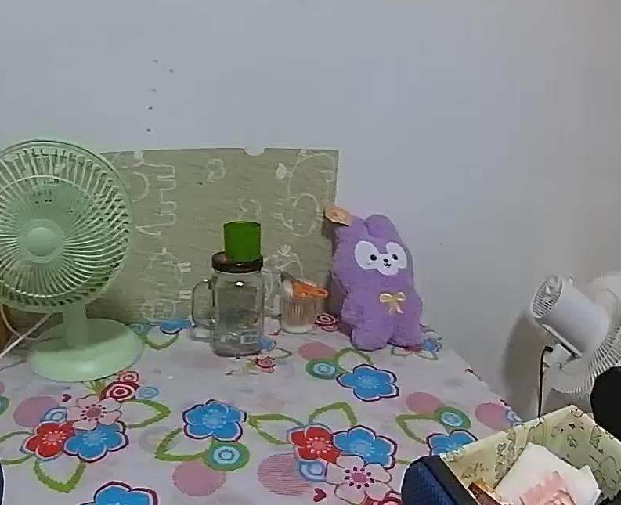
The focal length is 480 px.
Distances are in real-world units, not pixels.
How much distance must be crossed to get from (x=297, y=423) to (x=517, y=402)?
2.557ft

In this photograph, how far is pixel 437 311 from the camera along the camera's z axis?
3.054 ft

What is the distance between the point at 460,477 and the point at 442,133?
24.73 inches

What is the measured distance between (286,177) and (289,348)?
0.888ft

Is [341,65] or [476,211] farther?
[476,211]

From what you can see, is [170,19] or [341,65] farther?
[341,65]

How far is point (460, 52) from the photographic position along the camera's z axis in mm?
806

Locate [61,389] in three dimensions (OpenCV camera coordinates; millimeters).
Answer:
(-319, 175, 545)

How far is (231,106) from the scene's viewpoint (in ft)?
2.363

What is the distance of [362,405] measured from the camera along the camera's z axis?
0.581 meters

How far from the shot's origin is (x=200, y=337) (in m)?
0.725

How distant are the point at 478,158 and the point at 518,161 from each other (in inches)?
4.07

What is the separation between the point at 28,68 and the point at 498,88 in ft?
2.676

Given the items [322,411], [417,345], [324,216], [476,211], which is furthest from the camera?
[476,211]

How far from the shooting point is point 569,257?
100.5cm

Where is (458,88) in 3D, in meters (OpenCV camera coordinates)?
(0.280, -0.299, 0.822)

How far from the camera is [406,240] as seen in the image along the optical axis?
86.9cm

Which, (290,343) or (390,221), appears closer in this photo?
(290,343)

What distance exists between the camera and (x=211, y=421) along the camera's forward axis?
521mm

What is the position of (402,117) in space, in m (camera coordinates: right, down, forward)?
(0.166, -0.233, 0.806)

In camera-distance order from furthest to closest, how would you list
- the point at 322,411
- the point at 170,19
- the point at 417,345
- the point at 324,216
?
the point at 324,216 > the point at 417,345 > the point at 170,19 > the point at 322,411

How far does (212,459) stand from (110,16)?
2.082 feet

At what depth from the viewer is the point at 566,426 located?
41.9 centimetres
